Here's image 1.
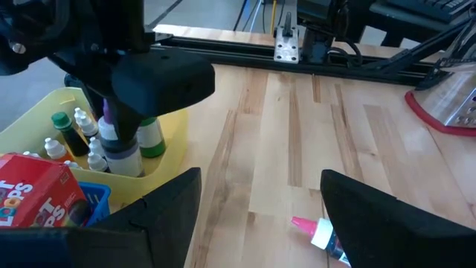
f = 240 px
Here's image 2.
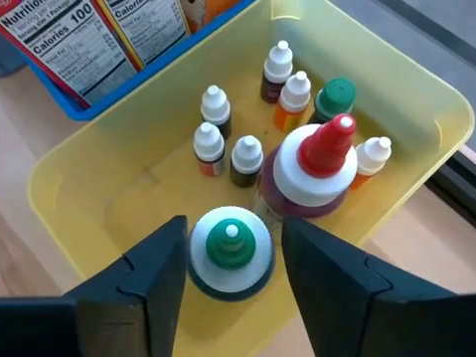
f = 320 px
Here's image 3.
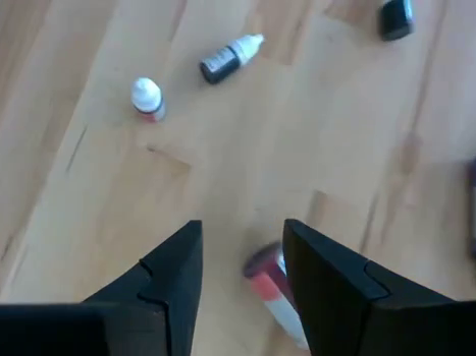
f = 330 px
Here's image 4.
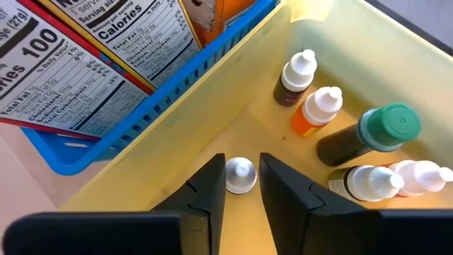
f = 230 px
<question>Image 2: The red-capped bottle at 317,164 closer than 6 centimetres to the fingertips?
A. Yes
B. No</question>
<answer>A.</answer>
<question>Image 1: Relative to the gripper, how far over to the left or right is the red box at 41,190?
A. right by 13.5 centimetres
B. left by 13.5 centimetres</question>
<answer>B.</answer>
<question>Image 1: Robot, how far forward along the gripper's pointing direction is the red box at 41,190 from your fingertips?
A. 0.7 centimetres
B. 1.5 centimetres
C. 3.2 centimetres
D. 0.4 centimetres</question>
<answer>C.</answer>
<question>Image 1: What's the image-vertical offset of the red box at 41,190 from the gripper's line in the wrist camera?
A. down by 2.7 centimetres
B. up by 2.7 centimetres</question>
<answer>A.</answer>
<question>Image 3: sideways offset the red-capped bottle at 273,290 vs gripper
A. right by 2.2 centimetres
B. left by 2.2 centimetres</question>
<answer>A.</answer>
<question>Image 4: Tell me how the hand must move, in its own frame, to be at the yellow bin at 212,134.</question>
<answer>Left by 1.8 centimetres, then up by 0.0 centimetres, then forward by 3.8 centimetres.</answer>
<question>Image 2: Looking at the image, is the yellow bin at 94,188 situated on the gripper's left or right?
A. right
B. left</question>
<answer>B.</answer>
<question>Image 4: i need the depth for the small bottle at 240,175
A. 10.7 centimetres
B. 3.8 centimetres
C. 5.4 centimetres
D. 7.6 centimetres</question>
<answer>A.</answer>
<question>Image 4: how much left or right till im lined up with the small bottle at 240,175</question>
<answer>Left by 0.3 centimetres.</answer>
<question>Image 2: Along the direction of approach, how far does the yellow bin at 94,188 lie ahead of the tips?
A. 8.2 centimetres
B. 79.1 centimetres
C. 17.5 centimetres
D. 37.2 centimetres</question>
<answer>A.</answer>
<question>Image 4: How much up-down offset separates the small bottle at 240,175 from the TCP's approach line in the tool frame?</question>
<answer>Down by 0.3 centimetres.</answer>
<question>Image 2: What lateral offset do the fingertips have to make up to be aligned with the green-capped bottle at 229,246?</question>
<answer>Left by 0.5 centimetres.</answer>
